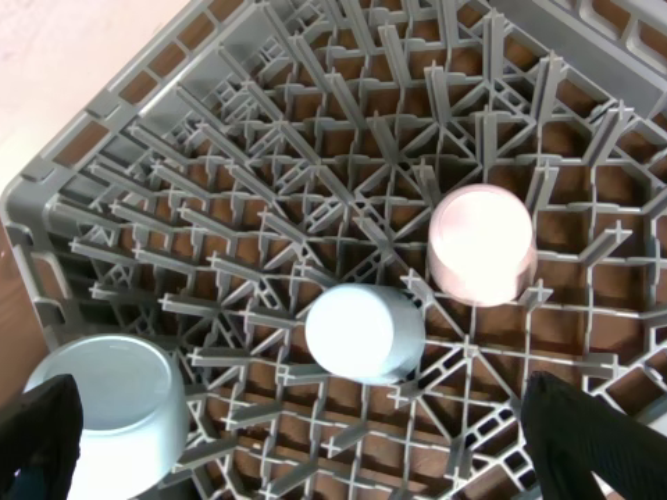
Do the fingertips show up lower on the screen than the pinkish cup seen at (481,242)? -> Yes.
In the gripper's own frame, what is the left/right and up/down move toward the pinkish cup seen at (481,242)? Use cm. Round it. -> It's 10 centimetres right and 3 centimetres down in the gripper's frame.
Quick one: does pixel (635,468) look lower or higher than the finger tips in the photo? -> Pixel (635,468) is lower in the photo.
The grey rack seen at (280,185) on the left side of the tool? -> yes
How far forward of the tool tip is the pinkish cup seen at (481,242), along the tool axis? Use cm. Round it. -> 17 centimetres.
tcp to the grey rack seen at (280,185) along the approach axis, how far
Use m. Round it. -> 0.34 metres or so.
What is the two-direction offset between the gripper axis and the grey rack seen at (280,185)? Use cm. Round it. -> Aligning the claw with the grey rack seen at (280,185) in the end effector's frame takes 3 centimetres left and 5 centimetres down.
